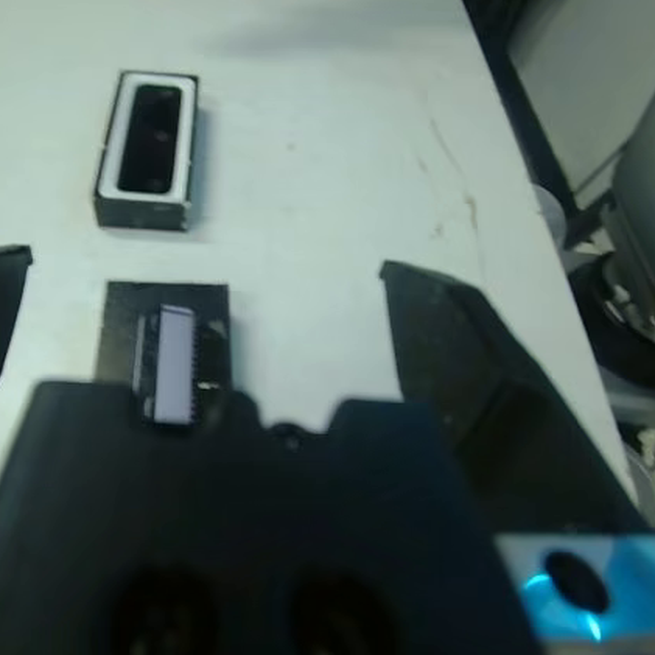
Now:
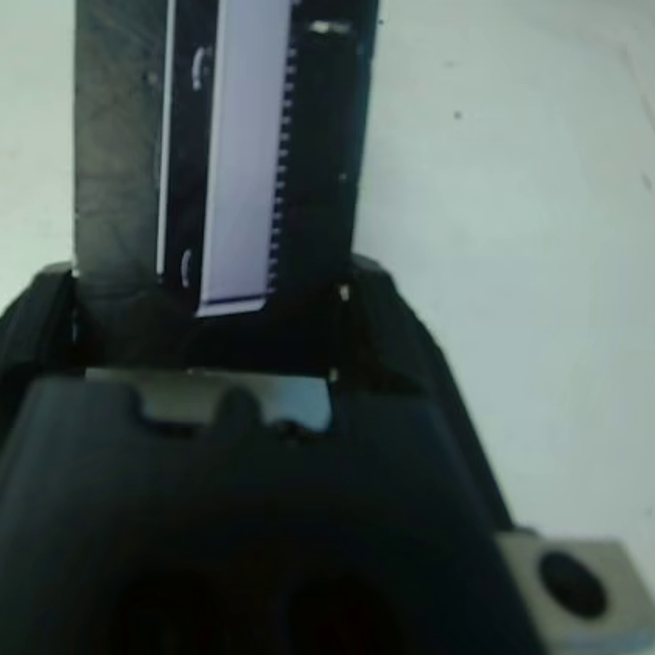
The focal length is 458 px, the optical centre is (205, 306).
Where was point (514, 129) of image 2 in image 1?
[335, 150]
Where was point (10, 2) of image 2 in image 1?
[47, 119]
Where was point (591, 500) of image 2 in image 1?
[365, 330]
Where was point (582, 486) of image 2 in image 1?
[359, 323]
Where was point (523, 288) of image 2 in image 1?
[331, 230]
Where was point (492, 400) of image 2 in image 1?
[306, 285]
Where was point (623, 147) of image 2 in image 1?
[412, 150]
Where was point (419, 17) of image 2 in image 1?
[279, 97]
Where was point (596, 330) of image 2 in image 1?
[377, 248]
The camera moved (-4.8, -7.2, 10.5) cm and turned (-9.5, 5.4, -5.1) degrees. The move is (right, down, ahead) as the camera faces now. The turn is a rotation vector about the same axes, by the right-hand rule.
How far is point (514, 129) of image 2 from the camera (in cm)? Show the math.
Match in image 1: (335, 150)
Lens distortion: small
Corrected for the turn = (335, 150) rotated by (9.5, -5.4, 5.1) degrees = (314, 76)
Disparity in x = 314 - 514 = -200 px
Pixels from centre = 314 - 205 = 109 px
Depth = (focal length * move right - pixels from centre * move ahead) / disparity = (458 * (-4.8) - 109 * 10.5) / (-200) = (-2198.4 - 1144.5) / (-200) = -3342.9 / (-200) = 16.7 cm
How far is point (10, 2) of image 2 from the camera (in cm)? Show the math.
Match in image 1: (47, 119)
Lens distortion: small
Corrected for the turn = (47, 119) rotated by (9.5, -5.4, 5.1) degrees = (3, -4)
Disparity in x = 3 - 10 = -7 px, too small to triangulate
Estimated depth ≈ 16.2 cm
